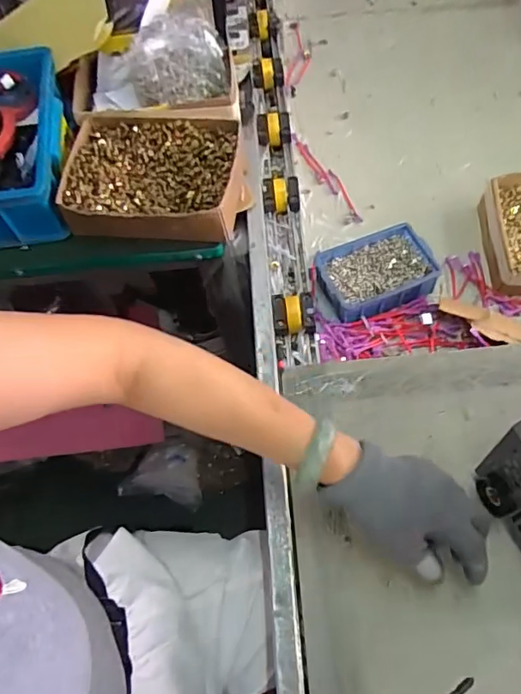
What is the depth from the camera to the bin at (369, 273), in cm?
68.7
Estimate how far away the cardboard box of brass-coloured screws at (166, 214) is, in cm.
66.2
